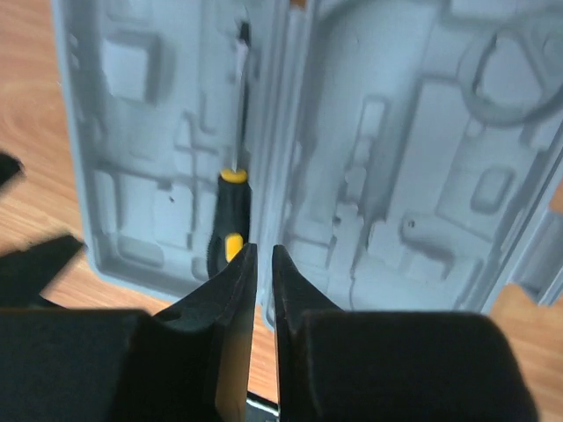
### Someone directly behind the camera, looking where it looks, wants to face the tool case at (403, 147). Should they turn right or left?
right

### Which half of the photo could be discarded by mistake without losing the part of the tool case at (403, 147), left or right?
left

